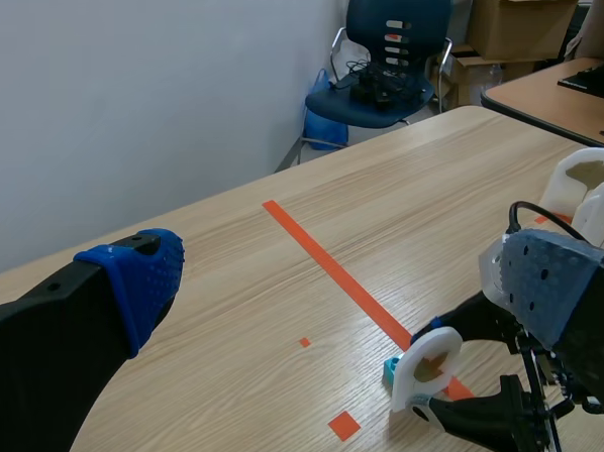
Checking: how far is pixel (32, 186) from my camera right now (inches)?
29.3 inches
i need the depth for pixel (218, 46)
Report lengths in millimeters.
1228 millimeters
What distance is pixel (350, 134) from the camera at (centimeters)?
213.7 centimeters
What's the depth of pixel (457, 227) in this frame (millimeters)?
526 millimeters
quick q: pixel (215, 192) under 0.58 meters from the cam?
nope
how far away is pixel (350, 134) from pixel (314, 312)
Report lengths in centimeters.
182.3 centimeters
